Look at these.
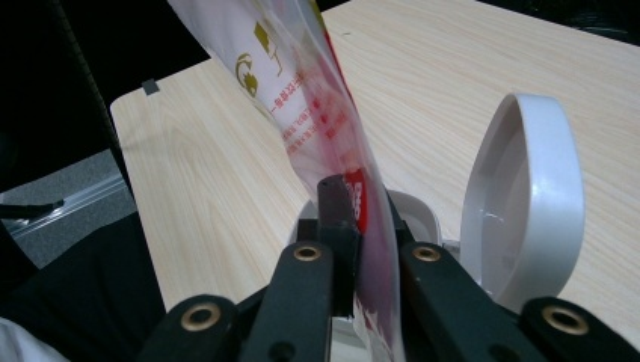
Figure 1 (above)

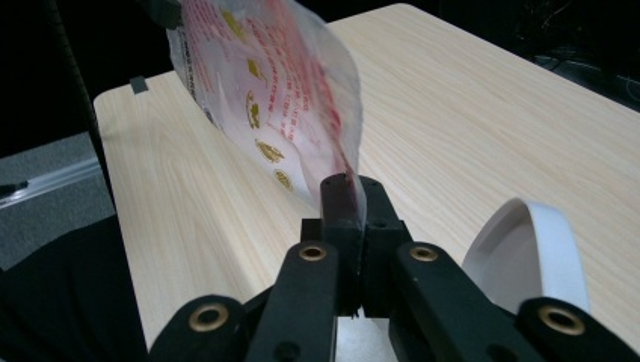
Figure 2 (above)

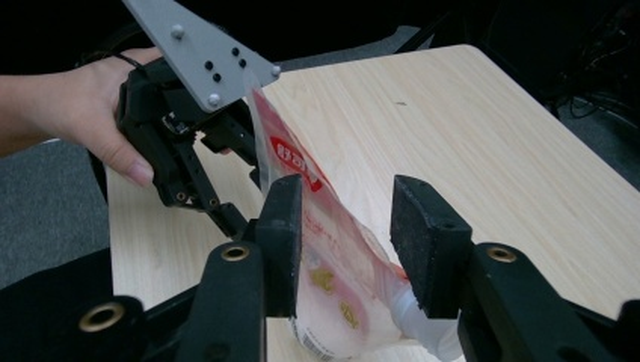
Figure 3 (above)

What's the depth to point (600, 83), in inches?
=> roughly 58.5 inches
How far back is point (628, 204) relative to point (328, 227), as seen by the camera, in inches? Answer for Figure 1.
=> roughly 7.3 inches
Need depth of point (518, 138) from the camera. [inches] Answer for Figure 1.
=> roughly 5.1 inches
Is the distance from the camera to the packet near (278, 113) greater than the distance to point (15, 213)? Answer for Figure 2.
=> no
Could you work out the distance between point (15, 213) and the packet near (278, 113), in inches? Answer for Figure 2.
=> roughly 54.0 inches
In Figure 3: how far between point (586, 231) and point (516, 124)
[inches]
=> roughly 6.6 inches
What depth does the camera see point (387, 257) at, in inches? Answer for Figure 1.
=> roughly 2.8 inches
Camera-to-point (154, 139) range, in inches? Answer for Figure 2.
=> roughly 16.1 inches
